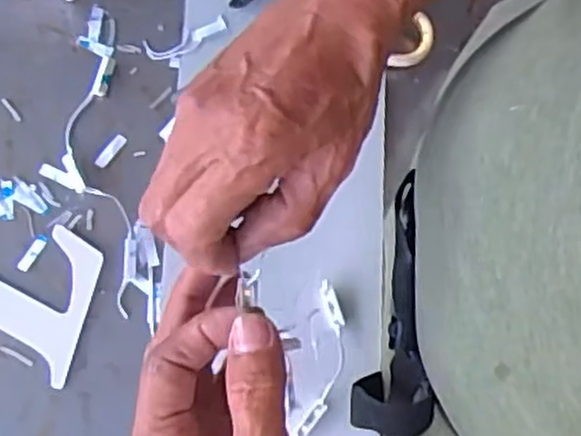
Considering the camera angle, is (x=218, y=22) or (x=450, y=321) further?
(x=218, y=22)

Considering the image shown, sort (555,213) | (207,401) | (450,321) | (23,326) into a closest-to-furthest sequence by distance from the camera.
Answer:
(555,213) → (450,321) → (207,401) → (23,326)

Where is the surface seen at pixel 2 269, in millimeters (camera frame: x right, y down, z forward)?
(-182, 33, 472)

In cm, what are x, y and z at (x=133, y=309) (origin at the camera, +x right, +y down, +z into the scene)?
(-9.9, 5.8, 47.4)

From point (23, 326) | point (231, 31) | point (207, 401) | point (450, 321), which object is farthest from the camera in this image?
point (231, 31)

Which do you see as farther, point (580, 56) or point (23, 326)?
point (23, 326)

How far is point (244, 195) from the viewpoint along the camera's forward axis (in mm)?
290

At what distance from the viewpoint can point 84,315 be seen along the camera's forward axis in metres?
0.468

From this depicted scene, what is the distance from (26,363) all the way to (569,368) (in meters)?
0.326

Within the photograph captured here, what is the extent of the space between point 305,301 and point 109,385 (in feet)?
0.433

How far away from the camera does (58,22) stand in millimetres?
510

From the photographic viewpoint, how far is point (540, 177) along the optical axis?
27.5 centimetres

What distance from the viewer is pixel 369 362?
47.0 centimetres

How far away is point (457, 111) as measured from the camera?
1.060ft

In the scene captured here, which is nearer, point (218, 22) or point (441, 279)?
point (441, 279)

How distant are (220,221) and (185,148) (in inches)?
1.31

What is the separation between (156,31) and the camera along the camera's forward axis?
1.686ft

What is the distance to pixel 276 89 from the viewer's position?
0.944ft

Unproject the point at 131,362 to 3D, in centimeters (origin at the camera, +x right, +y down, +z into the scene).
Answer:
(-9.9, 9.0, 46.7)

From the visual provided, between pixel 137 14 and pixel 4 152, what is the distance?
13.0cm

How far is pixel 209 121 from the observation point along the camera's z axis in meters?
0.292

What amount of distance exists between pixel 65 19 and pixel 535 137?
350 mm

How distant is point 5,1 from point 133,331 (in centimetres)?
24.2
